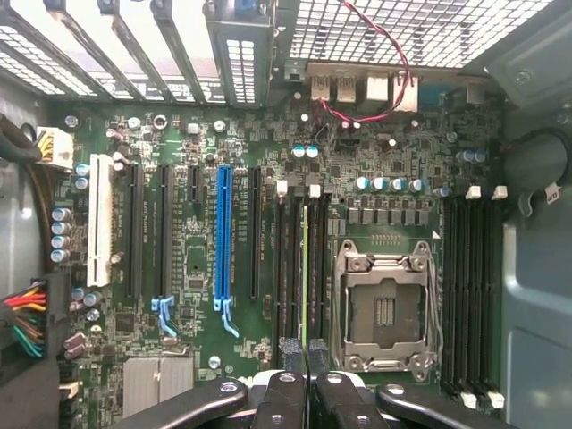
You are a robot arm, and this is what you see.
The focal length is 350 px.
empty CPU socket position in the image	column 385, row 308
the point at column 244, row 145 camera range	25 centimeters
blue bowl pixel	not found
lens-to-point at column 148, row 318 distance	24 centimeters
